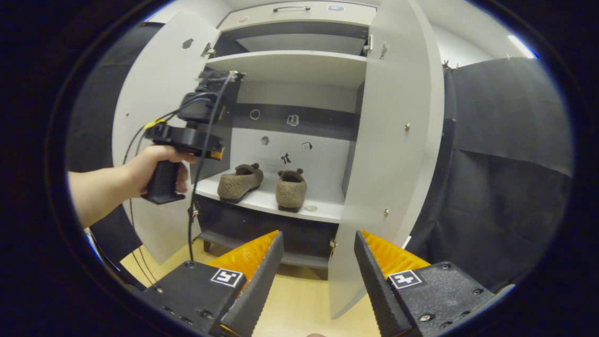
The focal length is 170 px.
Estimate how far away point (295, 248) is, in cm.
49.3
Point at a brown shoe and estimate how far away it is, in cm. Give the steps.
Location: (290, 189)
Edges: (277, 188), (306, 191)
Span in the image = √((306 - 277)² + (191 - 188)²) = 29 px
Real span ≈ 7.4 cm
Distance = focal length × real span / span in the image = 170 × 7.4 / 29 = 43.4 cm
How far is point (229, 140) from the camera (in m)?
0.645
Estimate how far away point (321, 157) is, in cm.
65.7
